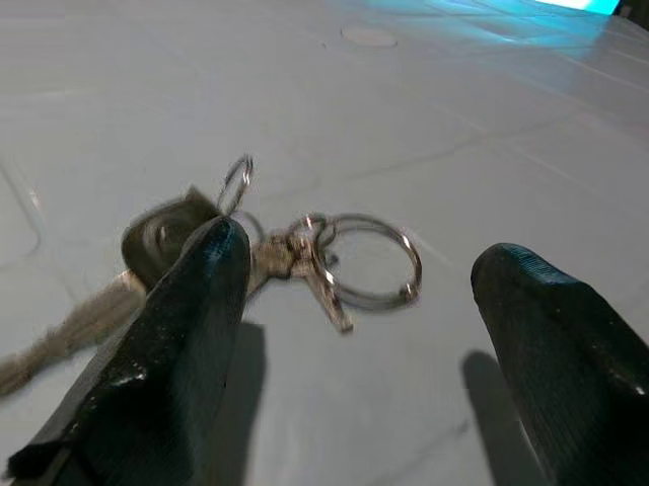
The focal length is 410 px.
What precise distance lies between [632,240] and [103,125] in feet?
0.761

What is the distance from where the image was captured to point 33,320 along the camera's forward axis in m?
0.107

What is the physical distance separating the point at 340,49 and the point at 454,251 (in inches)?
7.96

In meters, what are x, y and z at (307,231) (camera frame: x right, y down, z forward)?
(-0.006, -0.002, 0.144)

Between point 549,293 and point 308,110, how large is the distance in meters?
0.167

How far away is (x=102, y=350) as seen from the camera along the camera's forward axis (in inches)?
2.39

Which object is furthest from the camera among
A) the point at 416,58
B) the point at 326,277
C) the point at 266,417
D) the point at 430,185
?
the point at 416,58

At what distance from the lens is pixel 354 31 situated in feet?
1.069

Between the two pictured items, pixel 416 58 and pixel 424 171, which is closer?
pixel 424 171

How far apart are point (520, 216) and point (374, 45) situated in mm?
199

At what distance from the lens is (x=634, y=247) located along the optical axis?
0.169 metres

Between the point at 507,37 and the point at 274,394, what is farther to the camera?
the point at 507,37

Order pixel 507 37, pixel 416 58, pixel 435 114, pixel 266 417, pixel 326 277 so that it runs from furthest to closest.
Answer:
1. pixel 507 37
2. pixel 416 58
3. pixel 435 114
4. pixel 326 277
5. pixel 266 417

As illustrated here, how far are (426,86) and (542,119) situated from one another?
0.075 m

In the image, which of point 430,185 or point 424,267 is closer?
point 424,267

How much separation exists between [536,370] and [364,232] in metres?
0.084

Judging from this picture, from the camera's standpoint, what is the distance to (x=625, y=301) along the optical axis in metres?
0.145

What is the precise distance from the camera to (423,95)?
252 mm

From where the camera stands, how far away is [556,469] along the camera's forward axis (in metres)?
0.069

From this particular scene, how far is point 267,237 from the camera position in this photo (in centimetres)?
14.1

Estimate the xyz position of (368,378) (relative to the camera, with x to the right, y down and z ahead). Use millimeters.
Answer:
(12, 37, 109)

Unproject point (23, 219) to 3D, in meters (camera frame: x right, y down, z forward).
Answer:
(-0.097, -0.006, 0.132)

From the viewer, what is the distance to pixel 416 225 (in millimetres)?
157
